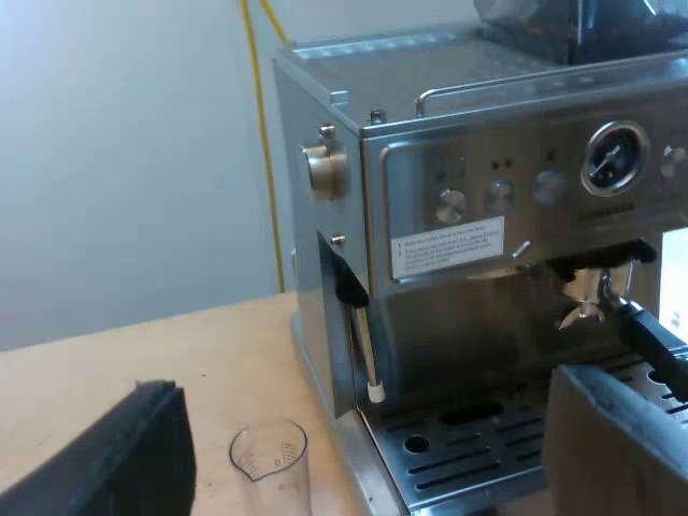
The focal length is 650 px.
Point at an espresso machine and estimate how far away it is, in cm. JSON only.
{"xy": [484, 246], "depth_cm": 37.4}
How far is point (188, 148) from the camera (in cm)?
110.5
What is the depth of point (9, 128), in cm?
100.5
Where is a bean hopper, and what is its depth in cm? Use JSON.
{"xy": [536, 27], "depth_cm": 44.6}
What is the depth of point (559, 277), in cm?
47.9
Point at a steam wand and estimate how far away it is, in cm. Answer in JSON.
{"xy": [363, 345], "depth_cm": 49.3}
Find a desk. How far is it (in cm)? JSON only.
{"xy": [130, 354], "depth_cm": 73.0}
